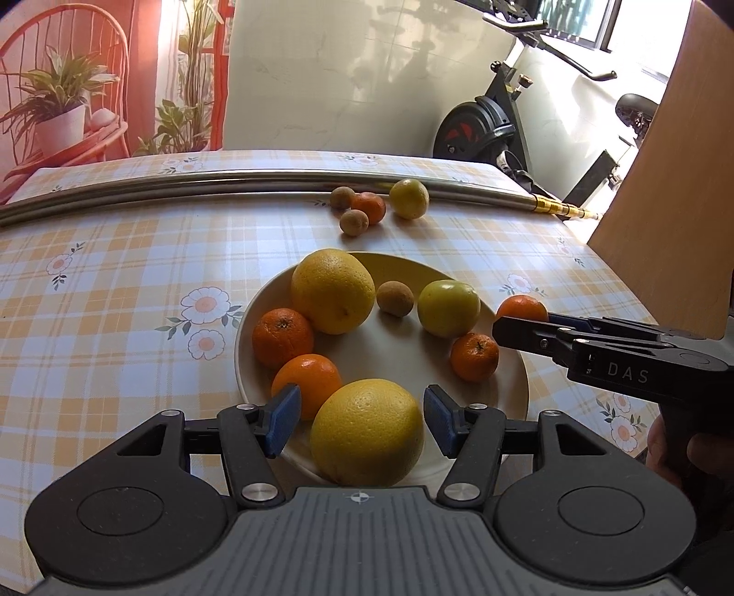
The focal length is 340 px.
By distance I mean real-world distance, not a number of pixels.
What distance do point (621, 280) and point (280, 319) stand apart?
517 mm

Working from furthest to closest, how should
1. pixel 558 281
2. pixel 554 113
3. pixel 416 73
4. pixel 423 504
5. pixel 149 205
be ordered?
1. pixel 416 73
2. pixel 554 113
3. pixel 558 281
4. pixel 149 205
5. pixel 423 504

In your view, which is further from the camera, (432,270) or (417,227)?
(417,227)

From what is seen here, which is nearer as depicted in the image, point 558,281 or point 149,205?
point 149,205

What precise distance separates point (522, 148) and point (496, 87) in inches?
11.32

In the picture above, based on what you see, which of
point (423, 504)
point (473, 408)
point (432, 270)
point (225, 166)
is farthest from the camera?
point (225, 166)

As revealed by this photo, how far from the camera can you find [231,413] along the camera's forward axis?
0.094 m

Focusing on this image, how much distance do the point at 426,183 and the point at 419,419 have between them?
0.344 metres

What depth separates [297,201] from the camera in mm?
368

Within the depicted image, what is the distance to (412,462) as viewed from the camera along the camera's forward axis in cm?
14.6

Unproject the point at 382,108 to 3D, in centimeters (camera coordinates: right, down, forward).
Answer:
(9.9, -89.6, 133.4)

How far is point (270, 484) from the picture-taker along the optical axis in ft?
0.207

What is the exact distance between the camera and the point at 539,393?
0.795 ft

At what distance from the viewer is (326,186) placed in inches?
14.88

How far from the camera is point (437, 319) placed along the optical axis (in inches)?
9.36

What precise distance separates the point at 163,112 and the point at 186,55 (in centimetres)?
18.8

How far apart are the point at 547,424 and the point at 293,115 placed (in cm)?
146.9

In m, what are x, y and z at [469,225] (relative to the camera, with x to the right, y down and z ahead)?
(0.138, -0.108, 0.410)

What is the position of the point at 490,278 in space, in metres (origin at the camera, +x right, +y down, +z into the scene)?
(0.135, -0.034, 0.339)

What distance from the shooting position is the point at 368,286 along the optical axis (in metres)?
0.219

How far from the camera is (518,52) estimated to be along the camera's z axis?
874 millimetres

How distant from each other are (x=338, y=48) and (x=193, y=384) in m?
1.408

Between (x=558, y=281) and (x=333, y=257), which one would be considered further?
(x=558, y=281)
